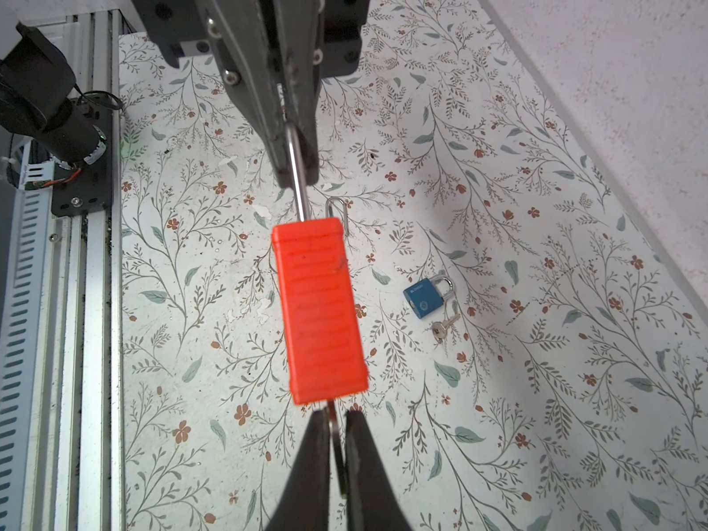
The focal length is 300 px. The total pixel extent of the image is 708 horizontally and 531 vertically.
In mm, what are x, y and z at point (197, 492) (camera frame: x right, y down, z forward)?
(-156, 211, 294)

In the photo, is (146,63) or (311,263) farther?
(146,63)

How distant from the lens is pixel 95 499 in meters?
0.283

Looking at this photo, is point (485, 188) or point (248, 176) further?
point (485, 188)

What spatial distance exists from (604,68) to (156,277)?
727 mm

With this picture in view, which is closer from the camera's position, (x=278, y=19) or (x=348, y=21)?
(x=278, y=19)

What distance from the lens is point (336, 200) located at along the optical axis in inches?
16.64

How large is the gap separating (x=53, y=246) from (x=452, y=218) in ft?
1.732

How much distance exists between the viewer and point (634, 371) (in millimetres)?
379

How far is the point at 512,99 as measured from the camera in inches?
20.67

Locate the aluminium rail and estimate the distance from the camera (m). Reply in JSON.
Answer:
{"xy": [55, 321], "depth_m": 0.330}

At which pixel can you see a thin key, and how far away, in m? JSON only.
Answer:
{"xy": [332, 422], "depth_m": 0.089}

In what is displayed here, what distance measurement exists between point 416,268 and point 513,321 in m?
0.133

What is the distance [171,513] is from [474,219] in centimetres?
47.5

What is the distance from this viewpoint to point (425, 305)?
1.208 feet

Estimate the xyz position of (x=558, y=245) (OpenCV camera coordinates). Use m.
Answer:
(0.285, -0.027, 0.431)

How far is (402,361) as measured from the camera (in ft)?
1.167

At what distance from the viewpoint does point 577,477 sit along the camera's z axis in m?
0.333

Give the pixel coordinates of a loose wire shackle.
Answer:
(337,211)

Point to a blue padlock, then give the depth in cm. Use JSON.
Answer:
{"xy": [428, 296], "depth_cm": 37.2}

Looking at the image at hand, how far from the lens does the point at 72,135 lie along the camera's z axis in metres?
0.362
